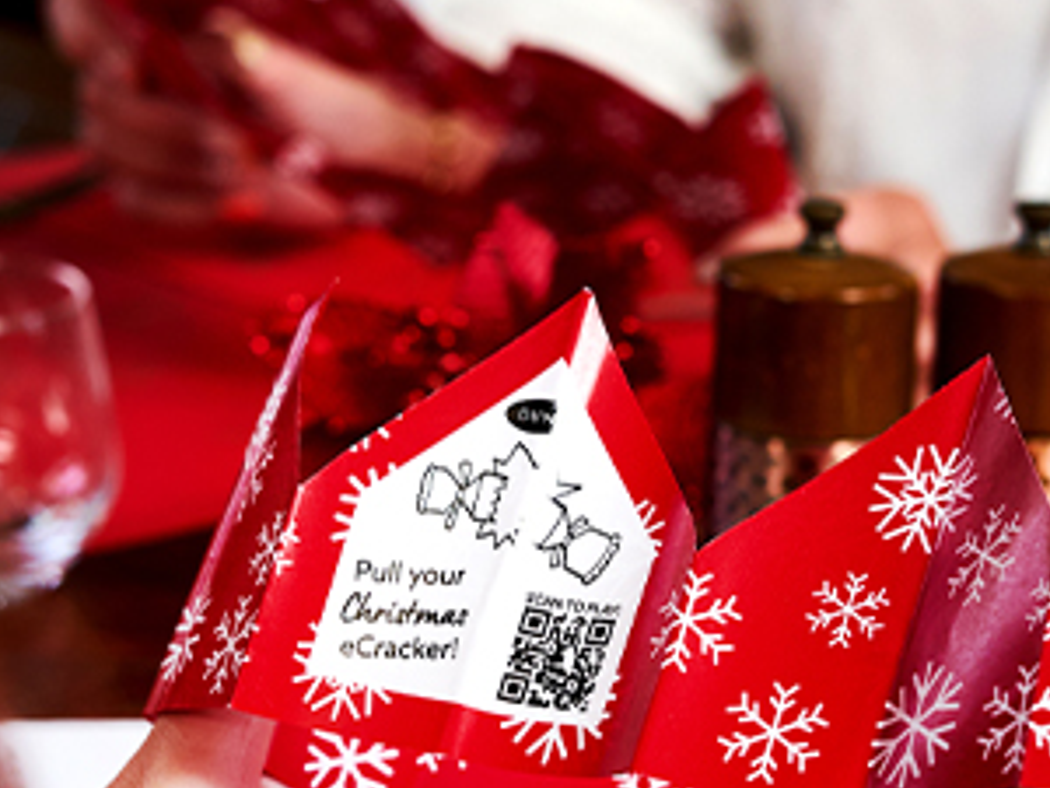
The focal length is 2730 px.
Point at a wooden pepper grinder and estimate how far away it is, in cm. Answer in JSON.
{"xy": [803, 362], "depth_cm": 73.8}
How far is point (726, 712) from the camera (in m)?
0.581
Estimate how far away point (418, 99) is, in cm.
121.2
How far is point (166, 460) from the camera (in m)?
0.943
